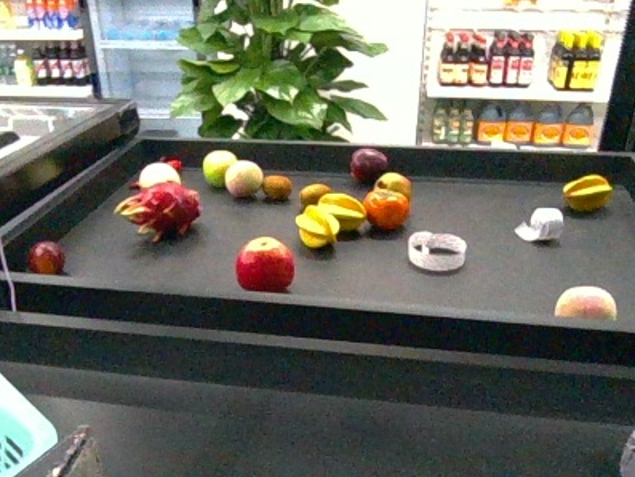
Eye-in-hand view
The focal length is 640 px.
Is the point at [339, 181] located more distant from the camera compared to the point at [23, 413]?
Yes.
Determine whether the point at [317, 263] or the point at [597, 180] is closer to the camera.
point at [317, 263]
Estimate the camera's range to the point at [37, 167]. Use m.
1.24
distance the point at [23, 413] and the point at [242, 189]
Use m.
0.96
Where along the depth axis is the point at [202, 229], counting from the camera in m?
1.24
